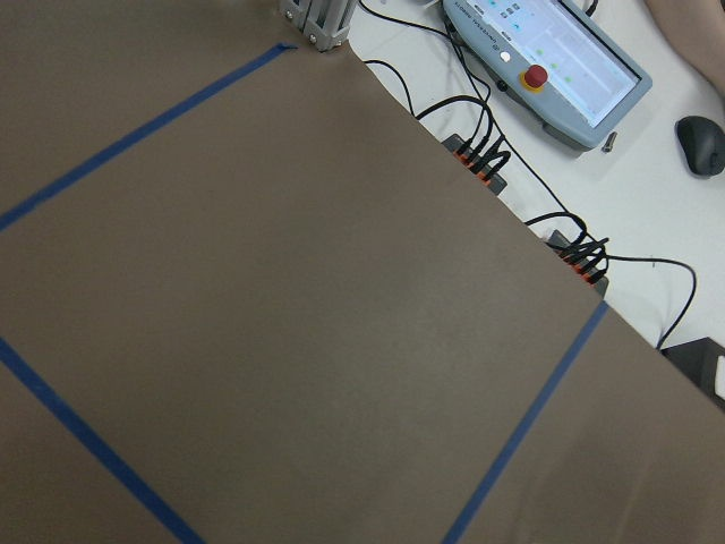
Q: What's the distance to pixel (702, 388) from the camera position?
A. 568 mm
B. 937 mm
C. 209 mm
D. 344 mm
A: A. 568 mm
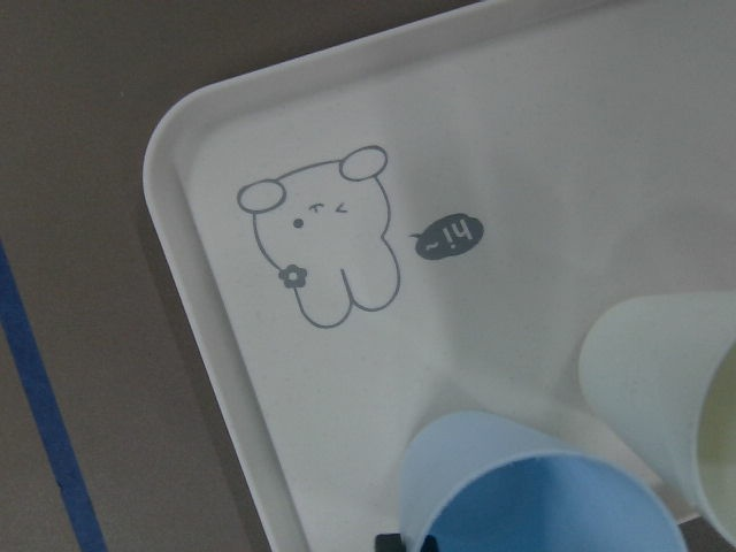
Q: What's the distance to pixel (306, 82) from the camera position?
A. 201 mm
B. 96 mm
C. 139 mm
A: A. 201 mm
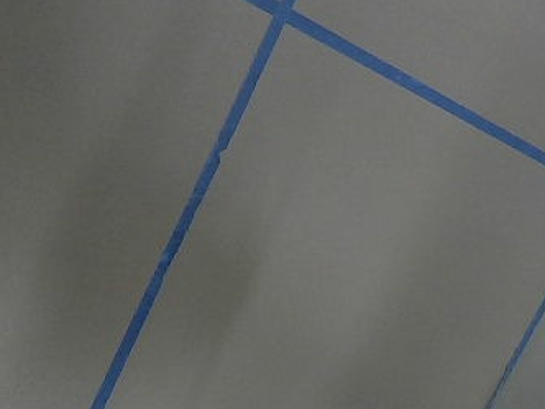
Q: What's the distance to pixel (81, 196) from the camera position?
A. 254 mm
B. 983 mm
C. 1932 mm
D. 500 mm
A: D. 500 mm
